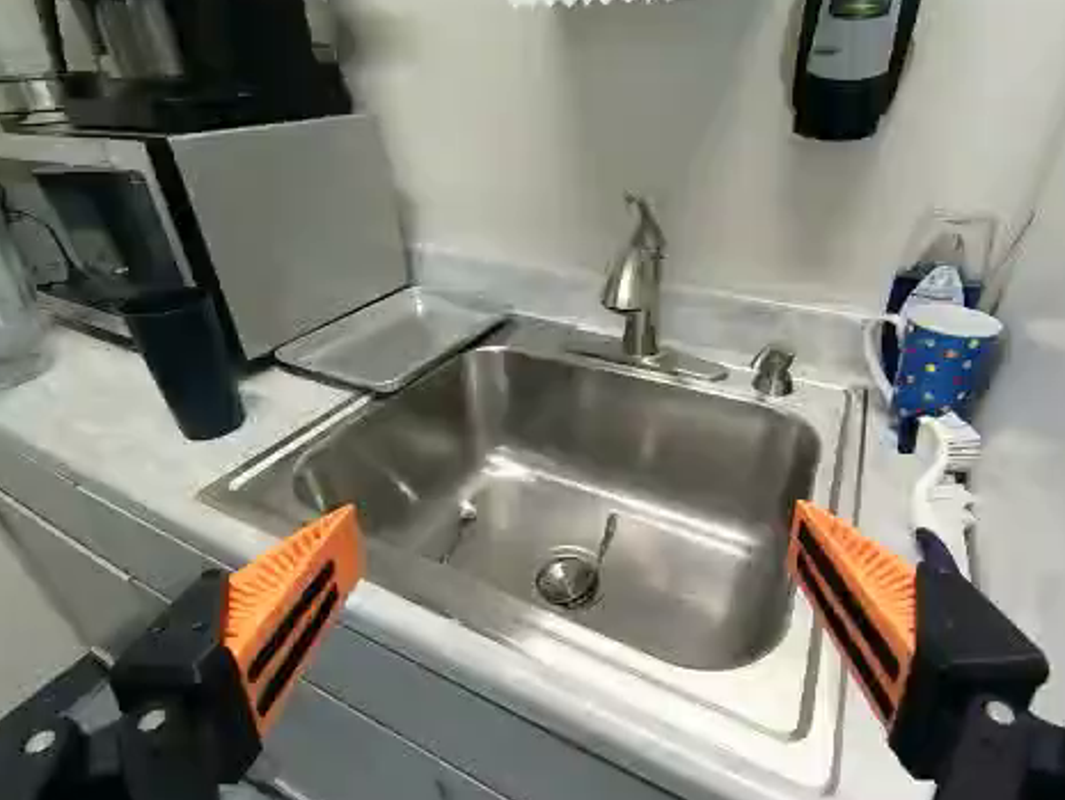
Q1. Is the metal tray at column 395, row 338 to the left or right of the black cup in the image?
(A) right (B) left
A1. (A) right

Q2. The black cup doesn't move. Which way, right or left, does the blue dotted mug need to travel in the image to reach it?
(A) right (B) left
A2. (B) left

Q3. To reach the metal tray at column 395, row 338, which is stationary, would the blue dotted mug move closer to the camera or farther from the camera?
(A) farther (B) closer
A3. (A) farther

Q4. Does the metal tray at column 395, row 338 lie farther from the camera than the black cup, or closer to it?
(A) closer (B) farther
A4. (B) farther

